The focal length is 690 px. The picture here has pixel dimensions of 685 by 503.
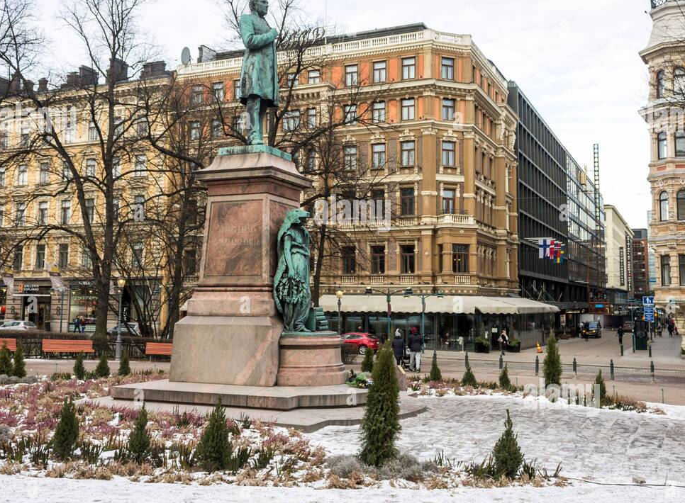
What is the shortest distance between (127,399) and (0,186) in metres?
42.4

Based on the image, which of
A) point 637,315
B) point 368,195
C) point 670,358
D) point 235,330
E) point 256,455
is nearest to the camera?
point 256,455

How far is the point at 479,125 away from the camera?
168 ft

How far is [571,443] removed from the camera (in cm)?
1050

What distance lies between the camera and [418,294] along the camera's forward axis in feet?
149

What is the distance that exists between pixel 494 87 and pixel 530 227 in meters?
16.8

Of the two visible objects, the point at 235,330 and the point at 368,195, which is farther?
the point at 368,195

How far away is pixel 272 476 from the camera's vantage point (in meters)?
7.81

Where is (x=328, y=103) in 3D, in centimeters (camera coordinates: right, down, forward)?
(-83, -902, 4183)

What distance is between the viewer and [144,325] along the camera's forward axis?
1397 inches

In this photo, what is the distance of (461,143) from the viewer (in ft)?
159

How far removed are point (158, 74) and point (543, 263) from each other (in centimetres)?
4224

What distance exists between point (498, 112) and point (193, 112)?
29.9 m

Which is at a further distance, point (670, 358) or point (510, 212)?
point (510, 212)

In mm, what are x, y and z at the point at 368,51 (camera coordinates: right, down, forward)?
(1844, -14234, 48876)

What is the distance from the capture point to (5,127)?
55.3m

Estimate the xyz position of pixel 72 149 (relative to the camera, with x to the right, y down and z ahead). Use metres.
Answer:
(-22.71, -8.58, 58.37)

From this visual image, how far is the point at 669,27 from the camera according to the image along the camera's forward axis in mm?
41338

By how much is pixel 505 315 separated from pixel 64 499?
45839mm

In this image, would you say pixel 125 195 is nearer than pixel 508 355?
No

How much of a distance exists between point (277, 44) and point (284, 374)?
62.3 feet

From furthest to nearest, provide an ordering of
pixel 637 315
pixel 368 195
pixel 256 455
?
pixel 637 315 > pixel 368 195 > pixel 256 455

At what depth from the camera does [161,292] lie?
1805 inches
